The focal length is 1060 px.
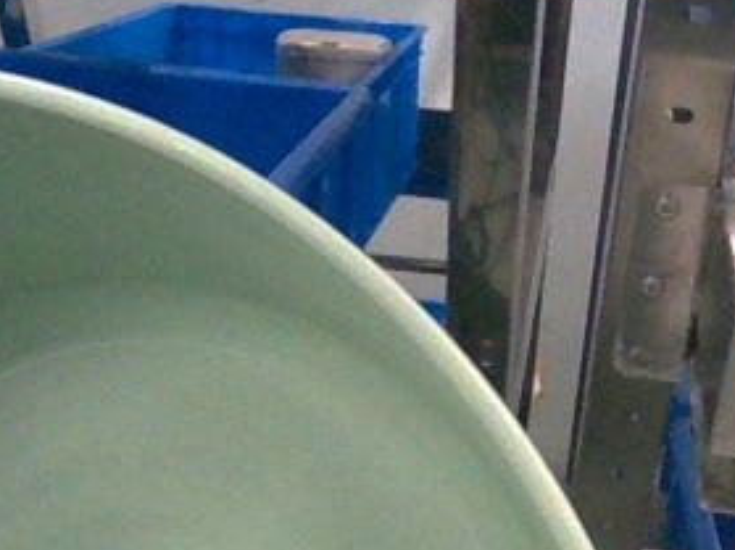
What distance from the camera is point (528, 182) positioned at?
51.7 centimetres

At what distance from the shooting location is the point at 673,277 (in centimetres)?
47.5

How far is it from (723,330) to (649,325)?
0.04 meters

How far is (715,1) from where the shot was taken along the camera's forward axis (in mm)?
433

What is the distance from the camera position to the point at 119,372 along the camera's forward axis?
11.3 centimetres

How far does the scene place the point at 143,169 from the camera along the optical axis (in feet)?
0.25

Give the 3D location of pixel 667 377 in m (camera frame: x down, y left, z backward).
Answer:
(0.050, -0.147, -0.502)

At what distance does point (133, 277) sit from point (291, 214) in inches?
1.36

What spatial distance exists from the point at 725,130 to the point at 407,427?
390 mm

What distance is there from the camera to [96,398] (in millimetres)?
116

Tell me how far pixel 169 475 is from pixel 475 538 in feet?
0.13

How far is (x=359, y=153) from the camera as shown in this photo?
939mm

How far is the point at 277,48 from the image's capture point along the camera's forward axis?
3.864ft

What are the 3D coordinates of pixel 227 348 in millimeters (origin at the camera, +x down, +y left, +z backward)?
(7, 13, -105)

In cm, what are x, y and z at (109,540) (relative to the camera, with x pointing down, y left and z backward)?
(2.9, 2.8, -11.7)

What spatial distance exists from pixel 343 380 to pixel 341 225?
782mm

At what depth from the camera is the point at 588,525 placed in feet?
1.79
